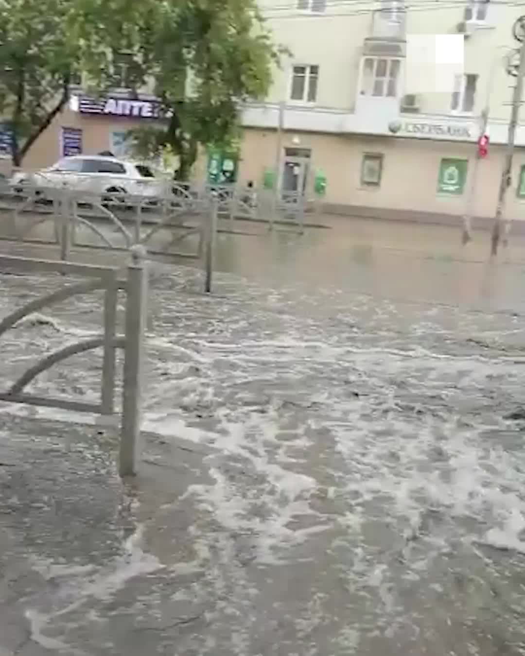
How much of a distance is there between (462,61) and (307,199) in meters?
6.46

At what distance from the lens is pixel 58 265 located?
414 centimetres

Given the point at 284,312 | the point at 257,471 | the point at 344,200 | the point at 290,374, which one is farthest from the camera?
the point at 344,200

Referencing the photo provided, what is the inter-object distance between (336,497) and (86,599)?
1.49 metres

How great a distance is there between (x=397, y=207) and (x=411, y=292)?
20.5 meters

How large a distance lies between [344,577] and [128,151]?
23.1m

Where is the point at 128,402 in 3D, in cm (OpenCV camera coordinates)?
(-62, 34, 431)

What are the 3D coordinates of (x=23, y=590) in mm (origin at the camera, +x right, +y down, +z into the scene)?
(-861, 945, 3387)

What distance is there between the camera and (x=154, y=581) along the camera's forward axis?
3.53 m

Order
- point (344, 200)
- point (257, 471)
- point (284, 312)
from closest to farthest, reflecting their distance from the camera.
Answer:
point (257, 471) < point (284, 312) < point (344, 200)

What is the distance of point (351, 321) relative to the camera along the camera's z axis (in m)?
9.18

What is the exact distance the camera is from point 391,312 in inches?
393

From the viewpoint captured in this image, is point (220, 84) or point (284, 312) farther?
point (220, 84)

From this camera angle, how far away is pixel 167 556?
373 centimetres

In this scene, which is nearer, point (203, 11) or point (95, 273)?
point (95, 273)

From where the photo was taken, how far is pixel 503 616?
3477 mm

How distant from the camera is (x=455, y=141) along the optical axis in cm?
3062

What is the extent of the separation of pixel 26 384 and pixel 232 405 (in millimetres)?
1754

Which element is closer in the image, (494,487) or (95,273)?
(95,273)

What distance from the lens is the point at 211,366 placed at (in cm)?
689

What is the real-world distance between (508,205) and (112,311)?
1114 inches

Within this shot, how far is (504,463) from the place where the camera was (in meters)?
5.24

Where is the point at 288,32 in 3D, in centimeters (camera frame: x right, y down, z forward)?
(86, -982, 3120)
